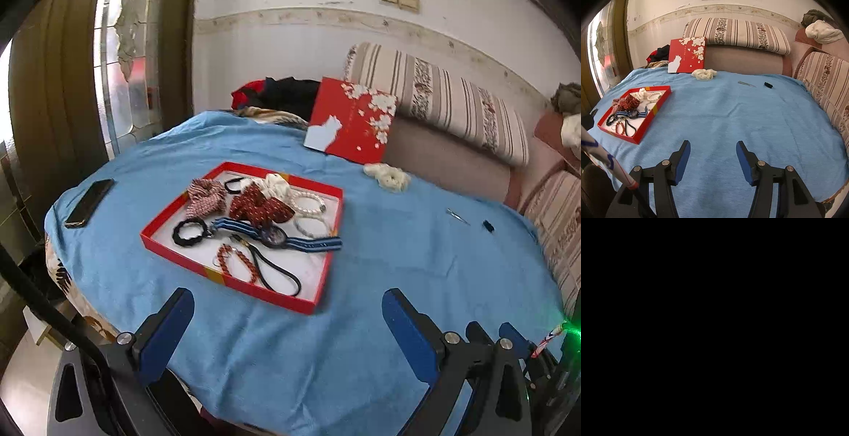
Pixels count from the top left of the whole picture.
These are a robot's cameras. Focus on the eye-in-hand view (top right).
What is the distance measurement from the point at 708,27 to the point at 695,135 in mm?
681

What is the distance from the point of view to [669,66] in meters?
0.561

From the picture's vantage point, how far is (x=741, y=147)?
0.325ft

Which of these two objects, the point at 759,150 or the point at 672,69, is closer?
the point at 759,150

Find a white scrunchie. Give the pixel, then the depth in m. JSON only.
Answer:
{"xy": [704, 74], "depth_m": 0.478}

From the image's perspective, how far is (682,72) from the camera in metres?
0.569

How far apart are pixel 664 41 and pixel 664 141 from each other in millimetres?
1073

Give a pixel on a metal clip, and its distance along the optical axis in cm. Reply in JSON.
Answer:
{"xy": [746, 83], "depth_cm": 45.3}

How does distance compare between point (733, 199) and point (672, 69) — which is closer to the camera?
point (733, 199)

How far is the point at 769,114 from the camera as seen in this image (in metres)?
0.294

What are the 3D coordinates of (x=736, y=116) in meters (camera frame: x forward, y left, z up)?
(0.289, -0.067, -0.004)

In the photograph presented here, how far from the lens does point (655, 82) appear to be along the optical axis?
0.480 meters

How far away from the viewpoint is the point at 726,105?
1.080ft

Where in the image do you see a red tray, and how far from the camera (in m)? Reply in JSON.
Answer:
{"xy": [659, 105], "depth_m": 0.311}

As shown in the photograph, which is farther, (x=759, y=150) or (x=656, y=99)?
(x=656, y=99)

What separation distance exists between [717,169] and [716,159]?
0.070 ft

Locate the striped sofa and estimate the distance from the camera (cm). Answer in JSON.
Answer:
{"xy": [736, 35], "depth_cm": 47.6}

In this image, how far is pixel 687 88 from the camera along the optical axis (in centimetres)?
40.0

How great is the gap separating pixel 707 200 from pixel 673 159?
122mm

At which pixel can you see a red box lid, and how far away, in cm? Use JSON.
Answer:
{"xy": [687, 55], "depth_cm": 52.5}

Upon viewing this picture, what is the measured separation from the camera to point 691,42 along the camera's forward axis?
1.611ft

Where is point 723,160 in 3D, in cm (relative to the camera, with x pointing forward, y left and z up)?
(19.0, -2.0, -8.9)
